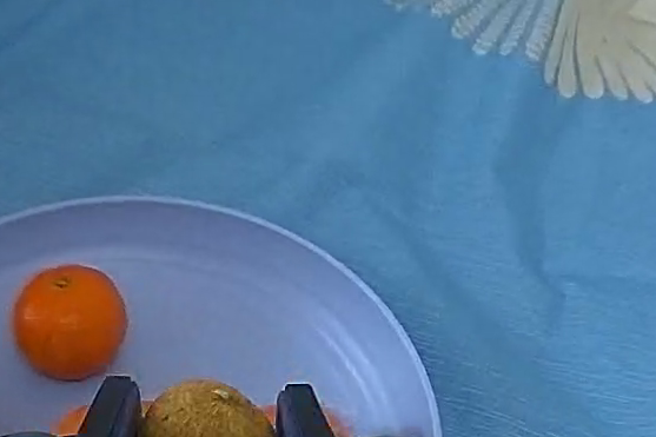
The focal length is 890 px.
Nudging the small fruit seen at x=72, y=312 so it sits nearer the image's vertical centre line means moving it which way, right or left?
right
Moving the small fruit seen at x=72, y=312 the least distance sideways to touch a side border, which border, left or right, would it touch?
left
